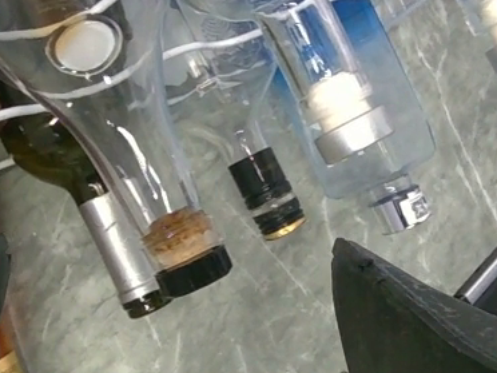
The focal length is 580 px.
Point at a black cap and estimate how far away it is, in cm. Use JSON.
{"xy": [187, 278], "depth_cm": 20.7}
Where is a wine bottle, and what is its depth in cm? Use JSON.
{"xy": [46, 151], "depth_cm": 30.5}
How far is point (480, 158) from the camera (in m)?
0.46
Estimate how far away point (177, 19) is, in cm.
27.7
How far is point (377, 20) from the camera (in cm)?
36.7
